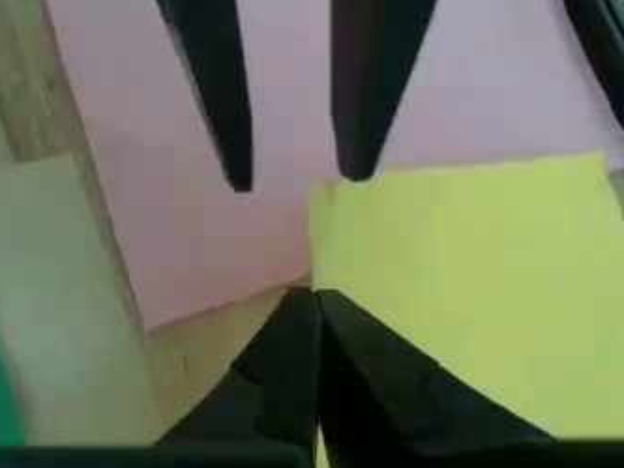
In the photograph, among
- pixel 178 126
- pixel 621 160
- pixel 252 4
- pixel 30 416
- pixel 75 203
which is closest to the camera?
pixel 30 416

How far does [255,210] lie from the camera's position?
9.37 inches

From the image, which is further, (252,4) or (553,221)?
(553,221)

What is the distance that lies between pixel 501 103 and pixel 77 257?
23.1 cm

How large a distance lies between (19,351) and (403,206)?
16.5 centimetres

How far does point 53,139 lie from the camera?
20.6 centimetres

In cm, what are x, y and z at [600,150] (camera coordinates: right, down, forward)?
(16.2, -4.7, 35.7)

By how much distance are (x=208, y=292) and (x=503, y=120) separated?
18.9 centimetres

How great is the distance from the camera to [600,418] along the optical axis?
304mm

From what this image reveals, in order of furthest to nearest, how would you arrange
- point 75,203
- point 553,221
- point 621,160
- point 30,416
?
point 621,160, point 553,221, point 75,203, point 30,416

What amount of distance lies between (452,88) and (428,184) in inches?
2.41

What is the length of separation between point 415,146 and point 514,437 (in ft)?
0.78

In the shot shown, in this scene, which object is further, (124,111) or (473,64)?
(473,64)

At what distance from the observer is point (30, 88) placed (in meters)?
0.21

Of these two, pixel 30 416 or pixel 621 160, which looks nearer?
pixel 30 416

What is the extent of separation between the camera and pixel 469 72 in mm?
322

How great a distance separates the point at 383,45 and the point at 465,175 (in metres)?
0.19

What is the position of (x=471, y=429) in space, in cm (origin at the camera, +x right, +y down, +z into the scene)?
(1.6, 1.9, 6.3)

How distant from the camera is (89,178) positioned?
0.21 metres

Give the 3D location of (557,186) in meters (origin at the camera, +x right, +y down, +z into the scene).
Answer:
(0.126, -0.025, 0.327)

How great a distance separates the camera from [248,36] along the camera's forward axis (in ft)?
0.85

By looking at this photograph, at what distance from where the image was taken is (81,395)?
0.624ft

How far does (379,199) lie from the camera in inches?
10.47
